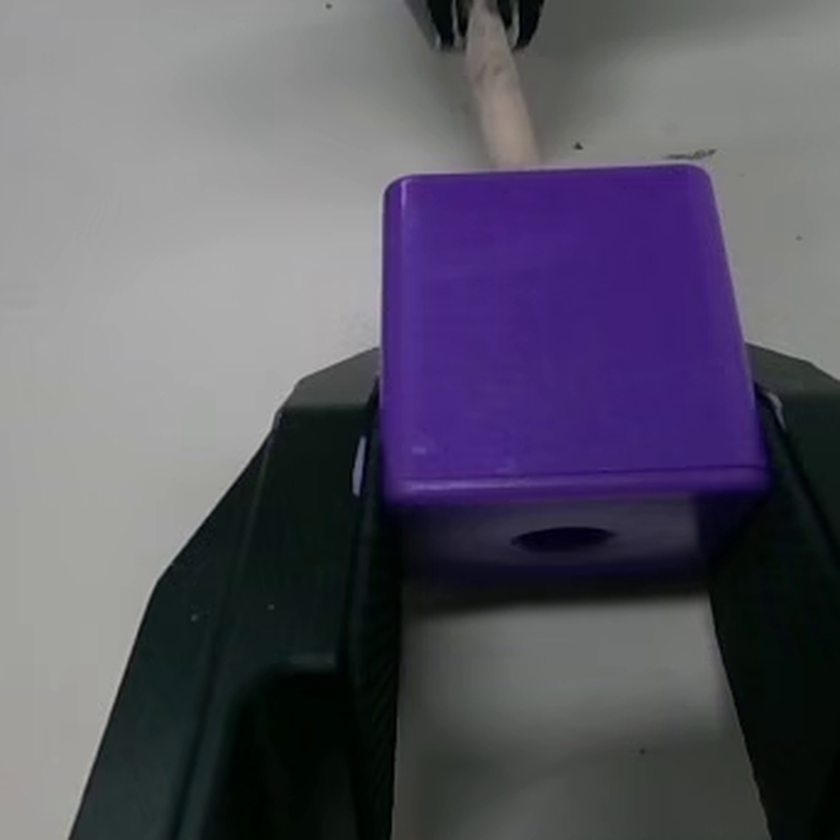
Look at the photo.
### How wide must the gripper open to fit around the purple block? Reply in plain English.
Approximately 28 millimetres.

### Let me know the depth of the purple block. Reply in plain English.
Maybe 71 millimetres.

